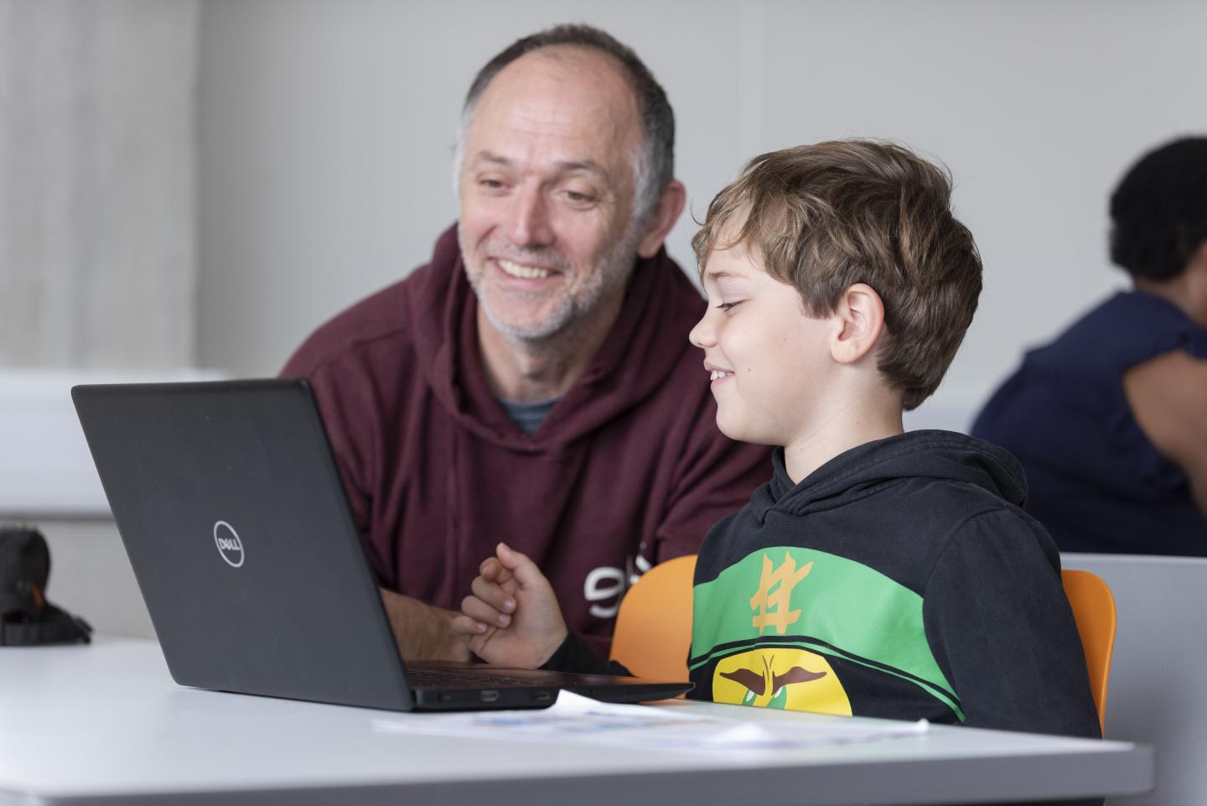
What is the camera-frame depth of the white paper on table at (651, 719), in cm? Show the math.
Edge pixels: (377, 719), (925, 730)
True size across the view ≈ 36.1 cm
Size in the image = √((925 - 377)² + (730 - 719)²) = 548 px
Focal length ≈ 3210 px
Distance from the camera = focal length × true size / size in the image = 3210 × 36.1 / 548 = 211.5 cm
